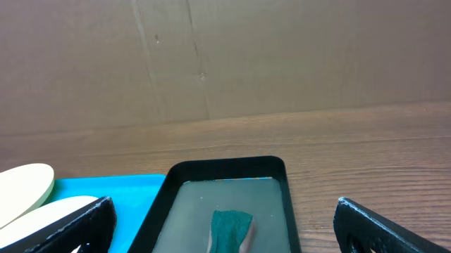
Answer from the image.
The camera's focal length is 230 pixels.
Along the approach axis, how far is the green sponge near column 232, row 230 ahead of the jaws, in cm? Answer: Roughly 12.1 cm.
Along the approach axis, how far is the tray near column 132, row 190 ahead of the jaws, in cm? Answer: Roughly 25.4 cm.
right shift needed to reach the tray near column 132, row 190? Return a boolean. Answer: false
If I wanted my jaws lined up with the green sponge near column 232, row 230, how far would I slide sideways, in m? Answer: 0.010 m right.
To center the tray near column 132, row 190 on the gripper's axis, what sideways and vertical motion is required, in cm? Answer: 16.7 cm left; 20.7 cm down.
